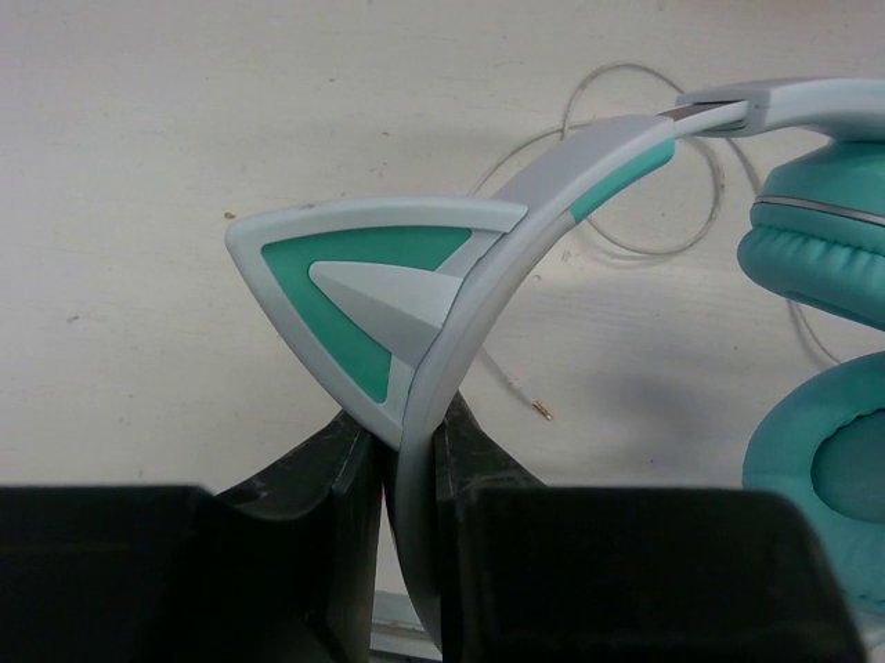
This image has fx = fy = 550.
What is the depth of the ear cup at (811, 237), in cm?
12.8
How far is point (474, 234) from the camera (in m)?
0.095
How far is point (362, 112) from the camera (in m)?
0.320
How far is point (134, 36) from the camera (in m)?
0.338
